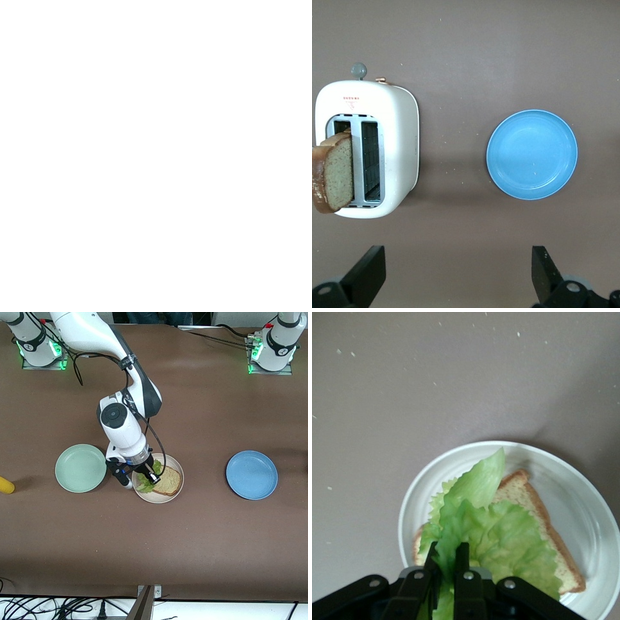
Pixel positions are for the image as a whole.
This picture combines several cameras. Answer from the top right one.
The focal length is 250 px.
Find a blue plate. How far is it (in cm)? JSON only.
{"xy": [532, 155], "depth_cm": 55.4}
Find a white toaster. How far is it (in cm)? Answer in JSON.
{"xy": [393, 148], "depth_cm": 39.0}
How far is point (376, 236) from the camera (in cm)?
58.8
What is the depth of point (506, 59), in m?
0.522
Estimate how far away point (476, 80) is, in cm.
52.9
